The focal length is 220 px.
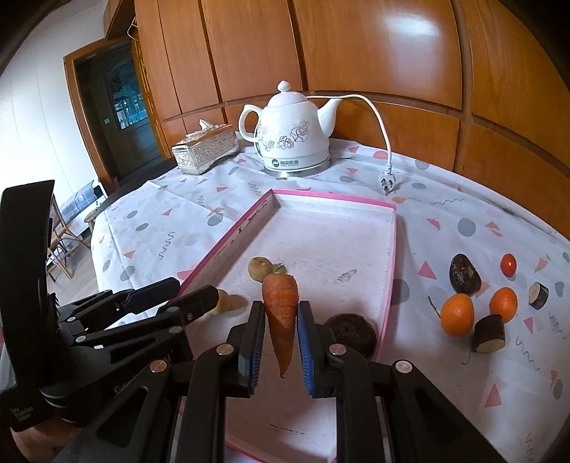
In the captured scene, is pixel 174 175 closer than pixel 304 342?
No

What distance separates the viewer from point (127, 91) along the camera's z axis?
267.5 centimetres

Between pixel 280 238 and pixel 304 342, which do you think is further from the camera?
pixel 280 238

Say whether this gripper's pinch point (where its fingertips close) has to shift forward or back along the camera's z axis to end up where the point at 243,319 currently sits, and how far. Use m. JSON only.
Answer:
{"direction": "forward", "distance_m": 0.073}

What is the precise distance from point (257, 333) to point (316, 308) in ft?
0.383

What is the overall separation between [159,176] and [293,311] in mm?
740

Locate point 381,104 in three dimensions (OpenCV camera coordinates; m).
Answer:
(0.217, -0.308, 0.357)

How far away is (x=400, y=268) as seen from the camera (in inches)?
8.26

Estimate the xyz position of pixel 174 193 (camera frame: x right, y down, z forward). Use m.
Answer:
(-0.263, -0.139, 0.493)

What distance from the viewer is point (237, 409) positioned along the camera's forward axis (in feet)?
0.453

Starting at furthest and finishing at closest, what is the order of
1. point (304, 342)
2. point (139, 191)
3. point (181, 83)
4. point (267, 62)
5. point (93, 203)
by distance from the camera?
point (93, 203) > point (181, 83) > point (139, 191) > point (267, 62) > point (304, 342)

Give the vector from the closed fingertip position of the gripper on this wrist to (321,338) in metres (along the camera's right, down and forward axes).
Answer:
(0.017, 0.002, -0.041)

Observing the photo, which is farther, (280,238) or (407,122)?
(407,122)

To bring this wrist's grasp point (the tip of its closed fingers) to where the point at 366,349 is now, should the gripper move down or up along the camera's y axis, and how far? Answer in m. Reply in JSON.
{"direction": "down", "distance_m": 0.038}

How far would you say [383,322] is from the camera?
0.151 m

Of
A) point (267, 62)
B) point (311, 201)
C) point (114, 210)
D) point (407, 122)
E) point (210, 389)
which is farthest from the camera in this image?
point (114, 210)

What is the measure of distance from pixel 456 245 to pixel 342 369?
0.907ft

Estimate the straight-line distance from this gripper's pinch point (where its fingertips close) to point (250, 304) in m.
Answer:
0.092

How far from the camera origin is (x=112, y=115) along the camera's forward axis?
2.670 m

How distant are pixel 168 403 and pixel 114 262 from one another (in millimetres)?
375

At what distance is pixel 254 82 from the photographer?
0.525 meters

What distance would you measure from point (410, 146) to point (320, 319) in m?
0.417

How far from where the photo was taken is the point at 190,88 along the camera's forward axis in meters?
0.718

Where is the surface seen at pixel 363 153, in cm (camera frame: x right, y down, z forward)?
(18.1, -20.6, 42.0)

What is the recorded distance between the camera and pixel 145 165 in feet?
11.584

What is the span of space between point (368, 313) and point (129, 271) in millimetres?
336

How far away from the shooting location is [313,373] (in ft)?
0.228
